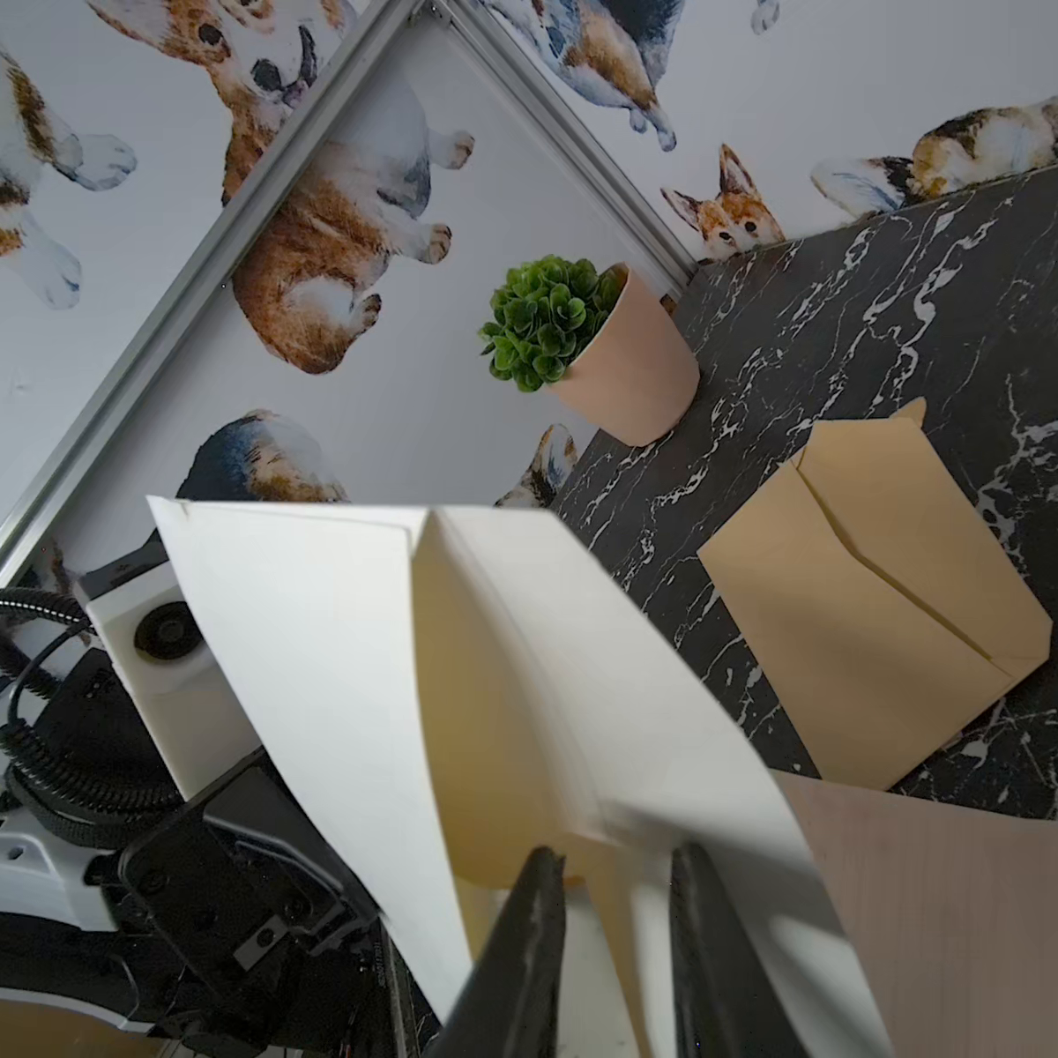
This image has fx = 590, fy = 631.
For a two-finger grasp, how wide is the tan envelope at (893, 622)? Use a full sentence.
In reality, the tan envelope at (893, 622) is 14.3 cm wide.
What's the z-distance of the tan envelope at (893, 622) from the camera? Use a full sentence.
The photo places the tan envelope at (893, 622) at a depth of 30.7 cm.
